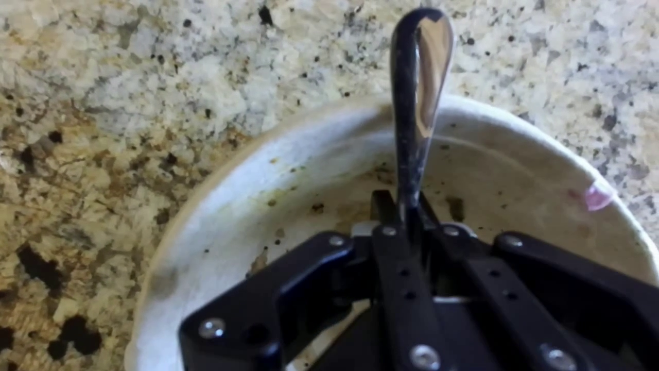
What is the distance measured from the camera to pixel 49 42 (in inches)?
7.83

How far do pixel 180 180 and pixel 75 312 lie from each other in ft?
0.294

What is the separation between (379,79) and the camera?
0.664 feet

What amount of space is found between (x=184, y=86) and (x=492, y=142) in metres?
0.155

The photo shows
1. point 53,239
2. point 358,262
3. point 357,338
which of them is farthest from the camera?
point 53,239

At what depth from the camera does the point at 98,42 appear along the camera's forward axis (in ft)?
0.653

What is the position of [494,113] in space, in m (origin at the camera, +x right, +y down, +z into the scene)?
(0.060, -0.027, 0.138)

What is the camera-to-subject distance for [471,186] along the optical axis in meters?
0.174

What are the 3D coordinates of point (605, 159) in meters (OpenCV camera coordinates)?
(0.149, -0.015, 0.206)

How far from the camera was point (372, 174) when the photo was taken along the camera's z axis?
0.174m

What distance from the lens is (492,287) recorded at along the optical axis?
93mm

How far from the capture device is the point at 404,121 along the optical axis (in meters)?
0.133

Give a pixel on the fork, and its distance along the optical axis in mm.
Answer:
[418,93], 130 mm

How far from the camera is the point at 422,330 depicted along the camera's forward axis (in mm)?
74

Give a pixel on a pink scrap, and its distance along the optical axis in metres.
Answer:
[599, 196], 0.138 metres

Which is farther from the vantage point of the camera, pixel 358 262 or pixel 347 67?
pixel 347 67

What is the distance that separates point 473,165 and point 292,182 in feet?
0.253

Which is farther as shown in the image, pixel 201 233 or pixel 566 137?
pixel 566 137

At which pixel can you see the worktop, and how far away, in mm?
[155,93], 200 mm

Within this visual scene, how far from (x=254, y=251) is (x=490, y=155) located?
11.2 centimetres
